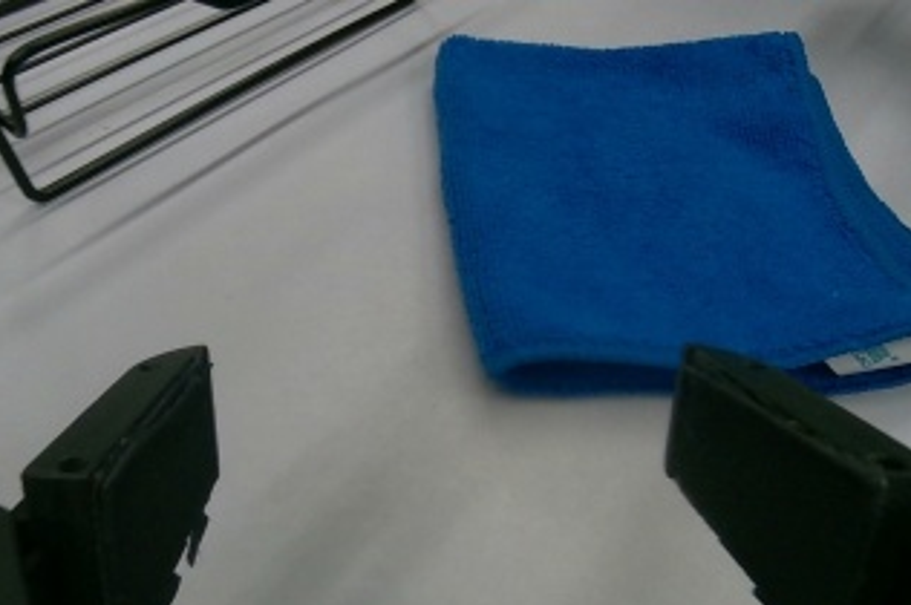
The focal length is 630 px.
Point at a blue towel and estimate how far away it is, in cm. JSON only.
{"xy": [670, 220], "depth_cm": 21.1}
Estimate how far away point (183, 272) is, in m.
0.198
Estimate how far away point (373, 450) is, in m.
0.171
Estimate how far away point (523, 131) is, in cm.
22.9
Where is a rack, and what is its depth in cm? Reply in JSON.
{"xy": [50, 50], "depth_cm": 25.3}
